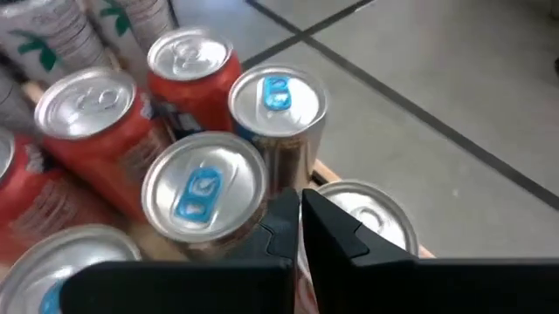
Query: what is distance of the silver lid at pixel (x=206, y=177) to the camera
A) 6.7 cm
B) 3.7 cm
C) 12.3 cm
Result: C)
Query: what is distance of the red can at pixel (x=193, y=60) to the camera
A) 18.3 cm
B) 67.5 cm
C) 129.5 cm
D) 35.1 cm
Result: A)
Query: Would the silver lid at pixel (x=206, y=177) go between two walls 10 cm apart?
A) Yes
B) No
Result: A)
